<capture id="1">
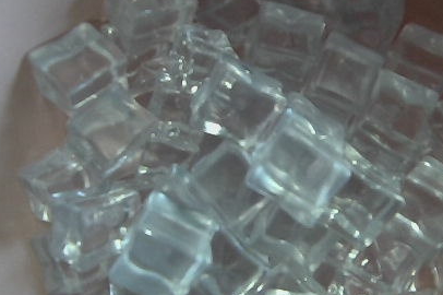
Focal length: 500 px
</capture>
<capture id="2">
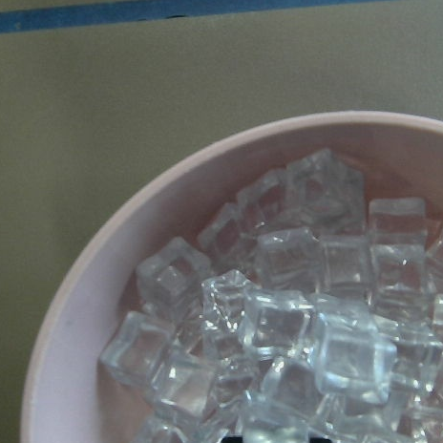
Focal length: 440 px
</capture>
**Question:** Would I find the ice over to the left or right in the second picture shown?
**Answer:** left

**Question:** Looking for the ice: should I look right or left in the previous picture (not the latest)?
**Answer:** left

